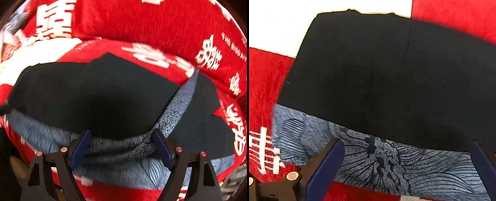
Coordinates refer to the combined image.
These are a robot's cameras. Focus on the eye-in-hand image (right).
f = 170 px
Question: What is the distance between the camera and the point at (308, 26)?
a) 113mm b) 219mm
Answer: b) 219mm

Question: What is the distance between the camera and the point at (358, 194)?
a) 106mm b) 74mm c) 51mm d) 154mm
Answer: d) 154mm

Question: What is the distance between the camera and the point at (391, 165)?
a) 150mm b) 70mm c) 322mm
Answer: a) 150mm

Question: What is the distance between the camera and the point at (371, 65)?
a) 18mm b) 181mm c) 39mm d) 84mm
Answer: b) 181mm

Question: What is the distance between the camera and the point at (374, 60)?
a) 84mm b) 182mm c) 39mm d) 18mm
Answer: b) 182mm

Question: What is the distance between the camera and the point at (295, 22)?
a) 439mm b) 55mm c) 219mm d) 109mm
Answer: c) 219mm

